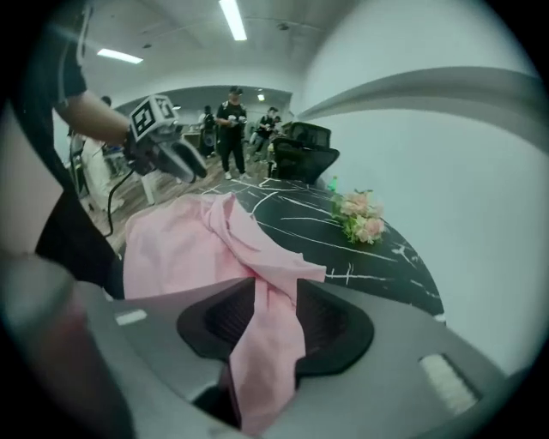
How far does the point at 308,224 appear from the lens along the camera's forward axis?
333 mm

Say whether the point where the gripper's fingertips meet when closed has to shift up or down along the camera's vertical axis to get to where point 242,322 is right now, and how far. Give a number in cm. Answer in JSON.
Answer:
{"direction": "down", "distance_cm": 2.7}

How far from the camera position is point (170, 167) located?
0.639ft

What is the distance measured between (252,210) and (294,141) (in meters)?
0.73

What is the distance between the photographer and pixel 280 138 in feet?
2.77

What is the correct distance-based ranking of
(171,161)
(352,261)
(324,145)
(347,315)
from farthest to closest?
1. (324,145)
2. (352,261)
3. (171,161)
4. (347,315)

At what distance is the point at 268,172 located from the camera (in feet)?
4.72

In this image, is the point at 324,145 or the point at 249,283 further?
the point at 324,145

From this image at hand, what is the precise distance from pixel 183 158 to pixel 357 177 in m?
1.21

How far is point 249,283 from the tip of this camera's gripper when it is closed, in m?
0.02

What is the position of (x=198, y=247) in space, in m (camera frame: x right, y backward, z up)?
(-0.142, -0.209, -0.058)

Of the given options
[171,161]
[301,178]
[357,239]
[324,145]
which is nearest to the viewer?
[171,161]

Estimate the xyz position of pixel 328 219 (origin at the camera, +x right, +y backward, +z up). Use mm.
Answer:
(150, -368, -11)

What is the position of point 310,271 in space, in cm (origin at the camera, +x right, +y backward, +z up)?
(4.0, -14.4, -6.7)

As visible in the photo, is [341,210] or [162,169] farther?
[341,210]

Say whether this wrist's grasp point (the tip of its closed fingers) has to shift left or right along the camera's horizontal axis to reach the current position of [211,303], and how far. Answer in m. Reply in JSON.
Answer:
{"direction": "left", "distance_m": 0.026}

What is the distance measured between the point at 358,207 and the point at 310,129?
74.1 centimetres

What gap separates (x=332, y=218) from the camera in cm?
37.7

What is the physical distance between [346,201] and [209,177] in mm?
2535

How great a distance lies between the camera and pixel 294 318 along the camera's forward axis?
0.15 meters

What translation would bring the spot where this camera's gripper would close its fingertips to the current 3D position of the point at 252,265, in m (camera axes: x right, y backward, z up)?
(-0.025, -0.053, -0.012)

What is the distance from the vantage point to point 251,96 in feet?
10.25

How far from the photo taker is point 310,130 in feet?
2.57

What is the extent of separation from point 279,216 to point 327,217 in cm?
14.9

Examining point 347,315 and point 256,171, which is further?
point 256,171

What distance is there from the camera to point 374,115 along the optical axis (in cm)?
74.2

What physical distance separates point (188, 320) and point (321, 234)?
0.30 metres
